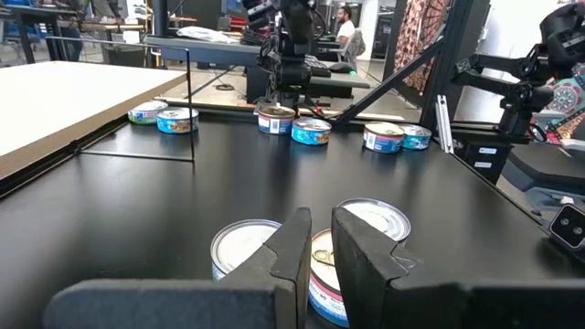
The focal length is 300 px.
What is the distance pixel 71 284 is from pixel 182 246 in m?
0.099

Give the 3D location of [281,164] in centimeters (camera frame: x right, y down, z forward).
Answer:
(-2.3, -0.6, 53.0)

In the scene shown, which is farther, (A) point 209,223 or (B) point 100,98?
(A) point 209,223

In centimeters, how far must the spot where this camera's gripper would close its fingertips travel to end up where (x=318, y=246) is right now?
16.8

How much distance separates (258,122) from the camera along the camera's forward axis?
72.1 cm

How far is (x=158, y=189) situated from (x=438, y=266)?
373mm

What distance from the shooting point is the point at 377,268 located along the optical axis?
0.064 m

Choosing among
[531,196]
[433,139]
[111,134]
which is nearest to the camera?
[111,134]

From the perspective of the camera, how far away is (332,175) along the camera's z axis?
1.658 ft

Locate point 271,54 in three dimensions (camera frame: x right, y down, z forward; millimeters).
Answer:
(-54, -264, 690)

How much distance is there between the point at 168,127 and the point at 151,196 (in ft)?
0.820

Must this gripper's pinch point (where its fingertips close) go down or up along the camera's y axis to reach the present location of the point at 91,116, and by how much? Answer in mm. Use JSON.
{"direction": "up", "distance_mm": 59}

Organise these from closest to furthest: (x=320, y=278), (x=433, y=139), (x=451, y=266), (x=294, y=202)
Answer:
1. (x=320, y=278)
2. (x=451, y=266)
3. (x=294, y=202)
4. (x=433, y=139)

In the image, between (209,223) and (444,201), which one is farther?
(444,201)

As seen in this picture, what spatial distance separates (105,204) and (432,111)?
0.707m

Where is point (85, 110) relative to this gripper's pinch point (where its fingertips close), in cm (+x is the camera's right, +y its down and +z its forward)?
(-18.2, -6.6, 13.0)

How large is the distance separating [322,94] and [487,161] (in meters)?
0.567

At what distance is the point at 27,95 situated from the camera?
0.258m

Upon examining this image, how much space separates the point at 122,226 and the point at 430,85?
2.297 feet

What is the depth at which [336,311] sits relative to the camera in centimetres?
24.4

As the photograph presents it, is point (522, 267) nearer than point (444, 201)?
Yes

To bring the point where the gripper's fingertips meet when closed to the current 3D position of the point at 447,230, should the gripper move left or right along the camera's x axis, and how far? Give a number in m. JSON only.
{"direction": "right", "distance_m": 0.192}

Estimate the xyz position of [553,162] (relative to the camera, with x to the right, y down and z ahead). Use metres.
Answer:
(1.382, -0.028, 1.565)

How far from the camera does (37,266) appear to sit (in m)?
0.280

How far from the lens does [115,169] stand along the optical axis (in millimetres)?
460

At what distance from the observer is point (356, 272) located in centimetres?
7.9

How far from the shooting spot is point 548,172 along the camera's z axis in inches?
56.94
